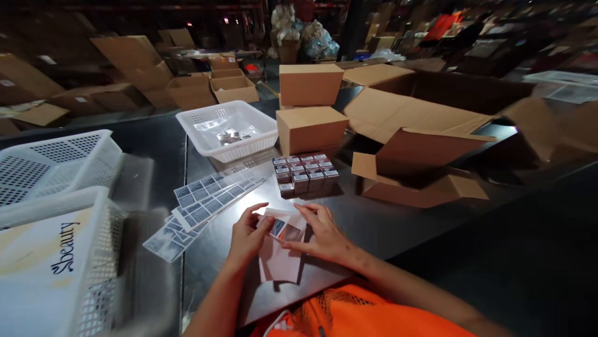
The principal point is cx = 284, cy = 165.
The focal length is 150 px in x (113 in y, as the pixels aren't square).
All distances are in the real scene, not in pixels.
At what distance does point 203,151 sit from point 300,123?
31.7 cm

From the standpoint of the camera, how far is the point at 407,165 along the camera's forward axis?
0.41 metres

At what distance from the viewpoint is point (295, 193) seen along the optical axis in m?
0.44

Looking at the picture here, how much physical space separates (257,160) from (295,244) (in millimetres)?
400

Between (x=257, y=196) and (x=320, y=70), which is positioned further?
(x=257, y=196)

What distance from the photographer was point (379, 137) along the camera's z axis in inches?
18.98

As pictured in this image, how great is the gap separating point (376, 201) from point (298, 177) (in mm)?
264

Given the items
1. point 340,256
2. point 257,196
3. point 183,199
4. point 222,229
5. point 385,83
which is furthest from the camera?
point 257,196

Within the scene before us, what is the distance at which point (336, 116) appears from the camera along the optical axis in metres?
0.41

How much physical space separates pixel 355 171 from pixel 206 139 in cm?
60.0

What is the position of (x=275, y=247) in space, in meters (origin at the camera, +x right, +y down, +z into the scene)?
(-0.019, 0.224, 0.303)

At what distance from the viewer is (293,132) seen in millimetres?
378

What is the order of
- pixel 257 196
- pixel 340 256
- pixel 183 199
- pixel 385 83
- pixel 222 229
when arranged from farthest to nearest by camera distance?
pixel 257 196
pixel 385 83
pixel 183 199
pixel 222 229
pixel 340 256

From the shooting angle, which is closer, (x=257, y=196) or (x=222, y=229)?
(x=222, y=229)

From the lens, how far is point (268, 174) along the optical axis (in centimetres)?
53.4

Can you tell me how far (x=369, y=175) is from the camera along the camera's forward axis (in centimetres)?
37.5

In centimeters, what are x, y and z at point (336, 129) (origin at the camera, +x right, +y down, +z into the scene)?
(14.1, -13.3, 40.5)

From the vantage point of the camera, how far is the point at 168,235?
0.38 metres

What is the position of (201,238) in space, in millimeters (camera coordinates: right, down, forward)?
(-211, 244, 371)

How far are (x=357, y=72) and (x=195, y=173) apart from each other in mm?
945

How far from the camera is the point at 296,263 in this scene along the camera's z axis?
0.30 m

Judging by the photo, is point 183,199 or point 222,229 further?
point 183,199

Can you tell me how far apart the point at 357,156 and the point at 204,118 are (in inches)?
28.33
